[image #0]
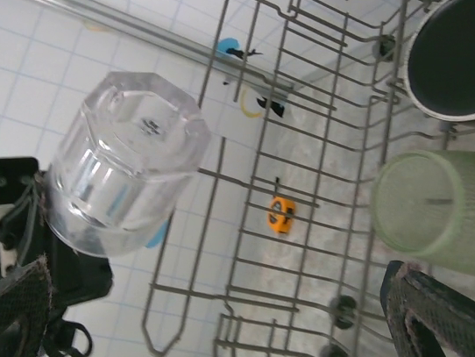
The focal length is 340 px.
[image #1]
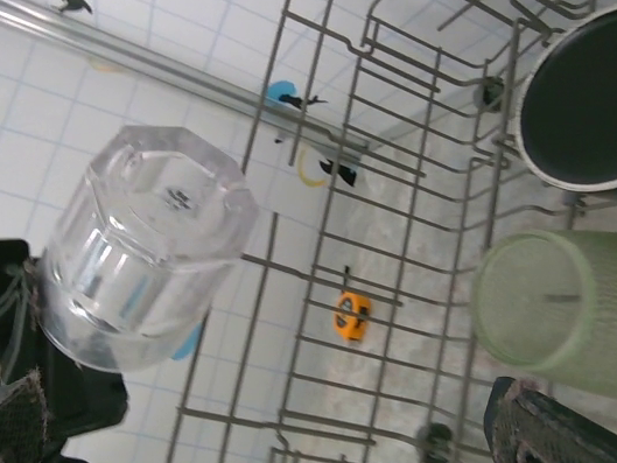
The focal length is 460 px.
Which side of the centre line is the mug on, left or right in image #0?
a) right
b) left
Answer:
a) right
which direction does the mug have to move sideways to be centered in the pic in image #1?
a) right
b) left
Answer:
b) left
